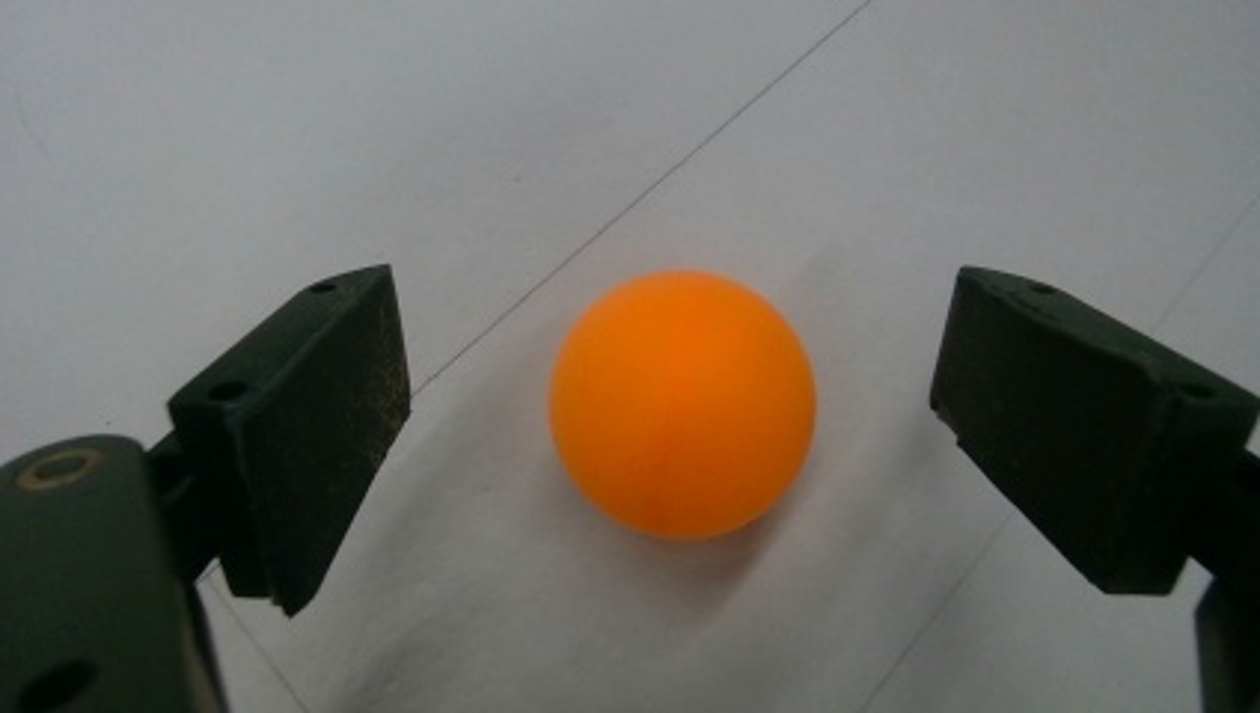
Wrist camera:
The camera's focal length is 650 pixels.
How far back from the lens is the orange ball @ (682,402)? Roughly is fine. Somewhere near 8 centimetres.
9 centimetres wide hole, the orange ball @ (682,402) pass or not yes
